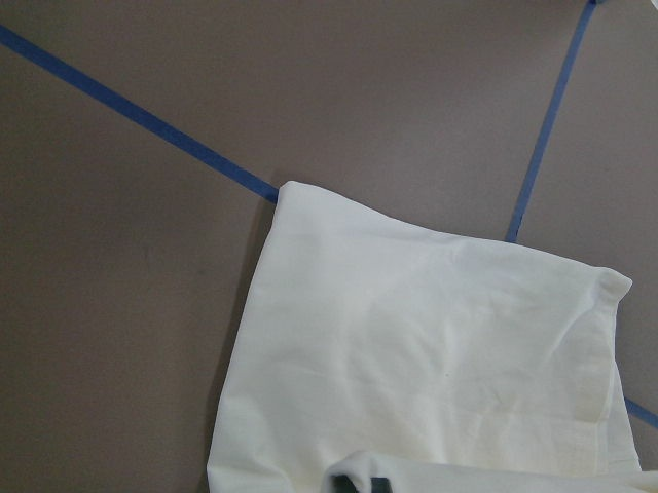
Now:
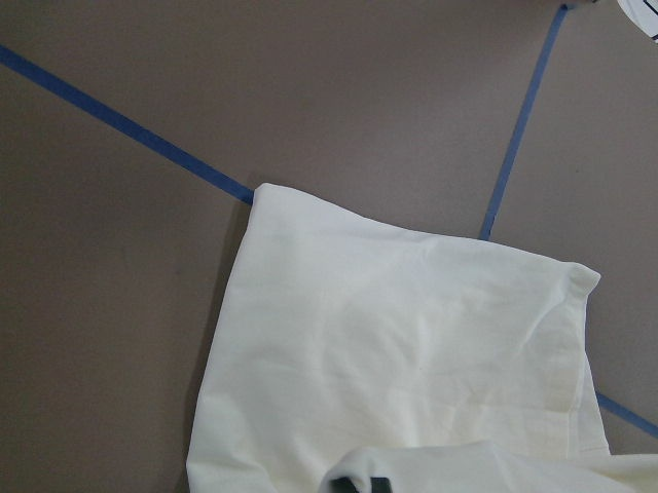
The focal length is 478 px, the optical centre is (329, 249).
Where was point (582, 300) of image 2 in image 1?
[612, 307]
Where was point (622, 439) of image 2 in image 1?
[654, 450]
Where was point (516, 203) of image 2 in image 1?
[545, 205]
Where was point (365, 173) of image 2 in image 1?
[391, 171]
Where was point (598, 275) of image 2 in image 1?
[630, 281]
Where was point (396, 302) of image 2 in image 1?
[422, 305]
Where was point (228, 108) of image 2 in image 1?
[253, 103]
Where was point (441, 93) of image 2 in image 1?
[469, 91]
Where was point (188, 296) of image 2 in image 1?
[211, 296]
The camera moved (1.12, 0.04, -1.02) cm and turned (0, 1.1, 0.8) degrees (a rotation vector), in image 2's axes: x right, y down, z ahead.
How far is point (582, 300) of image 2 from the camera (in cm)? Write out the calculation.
Match in image 1: (612, 307)
Lens distortion: small
Corrected for the turn = (612, 307) rotated by (0, -1.1, -0.8) degrees = (601, 303)
Disparity in x = 601 - 582 = 19 px
Pixels from centre = 601 - 329 = 272 px
Depth = (focal length · move right - pixels from centre · move ahead) / disparity = (478 · 1.12 - 272 · (-1.02)) / 19 = (535.36 - (-277.44)) / 19 = 812.8 / 19 = 42.8 cm
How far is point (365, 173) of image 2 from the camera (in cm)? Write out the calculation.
Match in image 1: (391, 171)
Lens distortion: small
Corrected for the turn = (391, 171) rotated by (0, -1.1, -0.8) degrees = (381, 170)
Disparity in x = 381 - 365 = 16 px
Pixels from centre = 381 - 329 = 52 px
Depth = (focal length · move right - pixels from centre · move ahead) / disparity = (478 · 1.12 - 52 · (-1.02)) / 16 = (535.36 - (-53.04)) / 16 = 588.4 / 16 = 36.8 cm
